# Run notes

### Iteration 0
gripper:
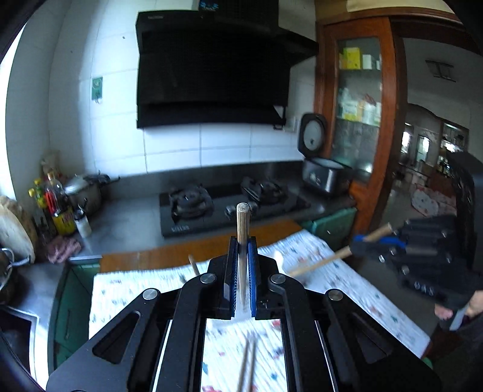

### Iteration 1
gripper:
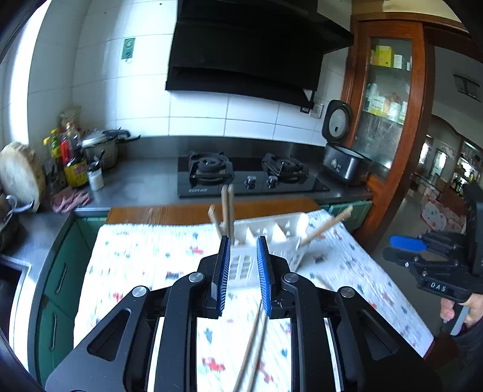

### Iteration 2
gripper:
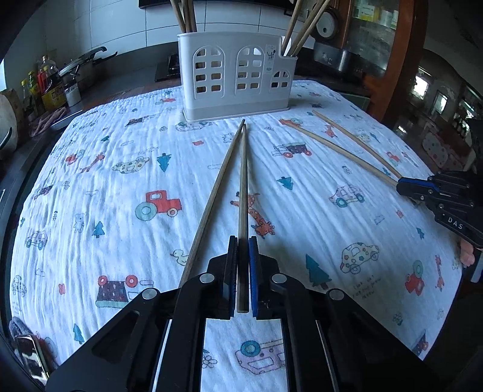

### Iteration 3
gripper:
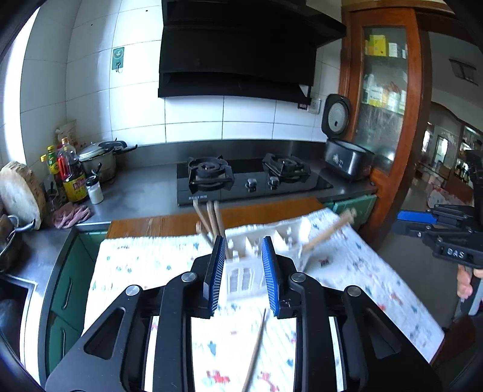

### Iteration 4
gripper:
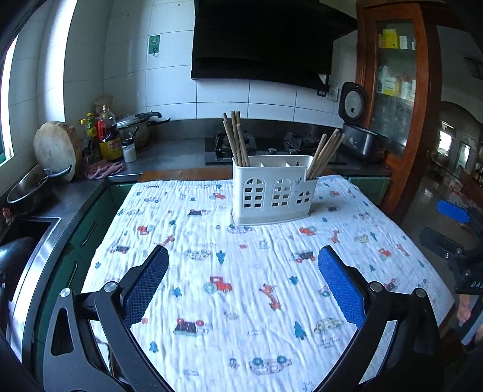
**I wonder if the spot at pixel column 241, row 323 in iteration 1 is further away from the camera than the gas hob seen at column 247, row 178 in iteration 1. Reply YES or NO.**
NO

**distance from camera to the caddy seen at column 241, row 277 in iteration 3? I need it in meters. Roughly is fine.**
0.29 meters

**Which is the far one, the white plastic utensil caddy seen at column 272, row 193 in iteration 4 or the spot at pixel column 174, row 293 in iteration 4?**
the white plastic utensil caddy seen at column 272, row 193 in iteration 4

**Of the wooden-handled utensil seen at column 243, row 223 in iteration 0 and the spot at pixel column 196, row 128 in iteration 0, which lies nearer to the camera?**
the wooden-handled utensil seen at column 243, row 223 in iteration 0

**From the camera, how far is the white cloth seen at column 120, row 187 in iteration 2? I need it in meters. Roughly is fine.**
0.17 meters

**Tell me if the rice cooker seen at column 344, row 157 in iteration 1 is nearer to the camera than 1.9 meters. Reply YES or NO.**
YES

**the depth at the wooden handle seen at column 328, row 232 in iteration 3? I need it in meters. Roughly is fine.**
0.26 meters

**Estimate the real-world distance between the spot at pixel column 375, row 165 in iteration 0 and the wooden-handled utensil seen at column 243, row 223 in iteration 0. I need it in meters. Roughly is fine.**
1.14 meters

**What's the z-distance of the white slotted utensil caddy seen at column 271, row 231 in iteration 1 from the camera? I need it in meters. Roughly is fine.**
0.38 meters

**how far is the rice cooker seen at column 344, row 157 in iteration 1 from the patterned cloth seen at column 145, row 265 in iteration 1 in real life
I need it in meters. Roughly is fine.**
1.08 meters

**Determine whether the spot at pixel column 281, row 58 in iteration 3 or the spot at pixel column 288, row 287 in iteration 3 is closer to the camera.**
the spot at pixel column 288, row 287 in iteration 3

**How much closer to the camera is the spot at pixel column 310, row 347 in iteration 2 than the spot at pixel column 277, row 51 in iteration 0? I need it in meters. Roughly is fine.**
0.77 meters

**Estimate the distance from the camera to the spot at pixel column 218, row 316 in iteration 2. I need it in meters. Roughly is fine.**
0.07 meters

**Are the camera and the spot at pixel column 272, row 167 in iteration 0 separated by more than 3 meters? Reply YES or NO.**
NO

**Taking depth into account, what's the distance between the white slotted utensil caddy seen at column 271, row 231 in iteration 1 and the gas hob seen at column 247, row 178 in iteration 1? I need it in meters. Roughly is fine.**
0.47 meters

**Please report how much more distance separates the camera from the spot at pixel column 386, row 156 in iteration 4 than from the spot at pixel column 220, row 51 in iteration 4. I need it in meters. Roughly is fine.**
0.15 meters

